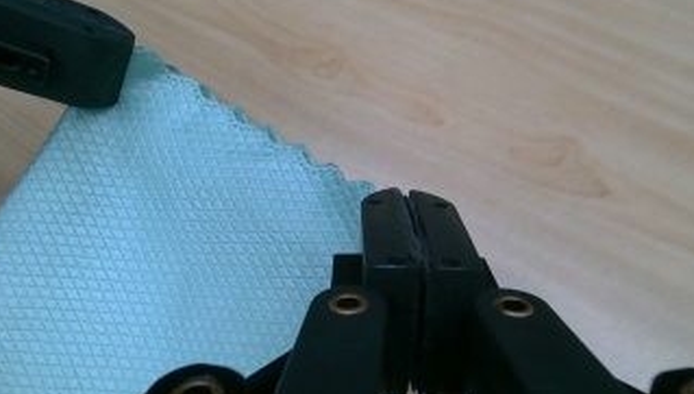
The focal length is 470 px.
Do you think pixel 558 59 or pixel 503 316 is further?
pixel 558 59

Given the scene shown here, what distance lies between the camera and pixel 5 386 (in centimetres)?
12.1

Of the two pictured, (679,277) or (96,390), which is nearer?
(96,390)

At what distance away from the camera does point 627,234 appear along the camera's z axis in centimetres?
15.8

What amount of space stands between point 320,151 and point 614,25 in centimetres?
14.6

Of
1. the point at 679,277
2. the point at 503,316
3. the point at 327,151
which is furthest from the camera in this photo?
the point at 327,151

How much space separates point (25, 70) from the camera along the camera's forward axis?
12.4cm

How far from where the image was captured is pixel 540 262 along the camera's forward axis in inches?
6.15

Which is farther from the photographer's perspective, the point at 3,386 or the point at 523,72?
the point at 523,72

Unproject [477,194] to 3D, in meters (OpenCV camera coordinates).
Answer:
(0.048, -0.001, 0.173)

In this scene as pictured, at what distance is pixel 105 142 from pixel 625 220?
0.543ft

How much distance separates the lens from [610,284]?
0.491 ft

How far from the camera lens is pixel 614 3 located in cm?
21.9

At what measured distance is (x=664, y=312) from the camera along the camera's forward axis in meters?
0.143

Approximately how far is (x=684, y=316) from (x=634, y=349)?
0.067 feet

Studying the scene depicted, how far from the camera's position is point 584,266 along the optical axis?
154 millimetres

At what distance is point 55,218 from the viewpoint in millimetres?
121

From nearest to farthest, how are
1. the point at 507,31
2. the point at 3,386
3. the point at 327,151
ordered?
the point at 3,386 → the point at 327,151 → the point at 507,31

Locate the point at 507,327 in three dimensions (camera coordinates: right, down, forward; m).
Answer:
(0.023, 0.018, 0.065)

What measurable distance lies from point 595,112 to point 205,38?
0.180m

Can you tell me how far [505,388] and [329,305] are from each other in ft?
0.087

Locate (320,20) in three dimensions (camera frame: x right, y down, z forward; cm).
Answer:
(-1.2, -8.5, 23.3)

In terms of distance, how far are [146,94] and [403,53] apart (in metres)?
0.121
